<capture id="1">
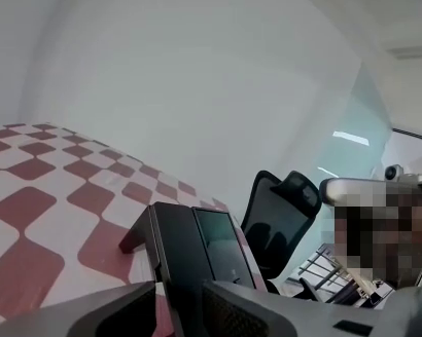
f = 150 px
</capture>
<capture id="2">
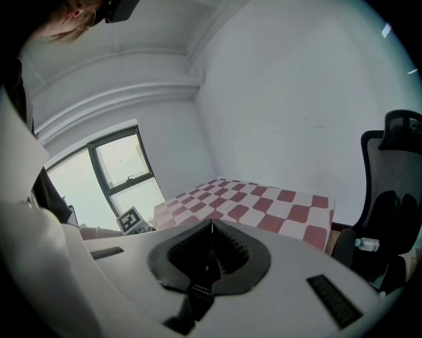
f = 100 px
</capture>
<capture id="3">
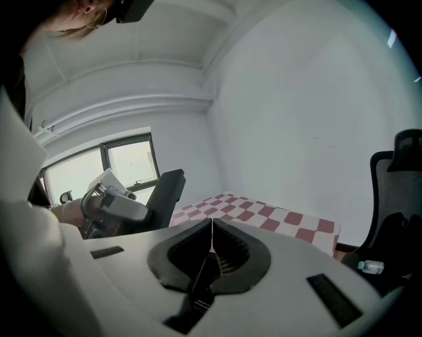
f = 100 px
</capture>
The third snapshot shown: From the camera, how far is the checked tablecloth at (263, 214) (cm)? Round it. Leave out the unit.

44

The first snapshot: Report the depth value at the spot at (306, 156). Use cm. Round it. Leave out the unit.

126

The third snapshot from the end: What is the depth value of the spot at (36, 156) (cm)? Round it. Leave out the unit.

21

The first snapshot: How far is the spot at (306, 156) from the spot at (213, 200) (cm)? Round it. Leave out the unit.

106

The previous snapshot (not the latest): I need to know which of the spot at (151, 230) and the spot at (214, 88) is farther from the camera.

spot at (214, 88)

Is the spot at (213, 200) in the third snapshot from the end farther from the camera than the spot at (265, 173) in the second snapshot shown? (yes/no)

No

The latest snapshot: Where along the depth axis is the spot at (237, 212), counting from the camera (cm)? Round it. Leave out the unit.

52

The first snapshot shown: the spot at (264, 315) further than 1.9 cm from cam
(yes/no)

Yes

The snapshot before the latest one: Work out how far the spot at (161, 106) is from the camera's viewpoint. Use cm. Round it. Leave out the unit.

135

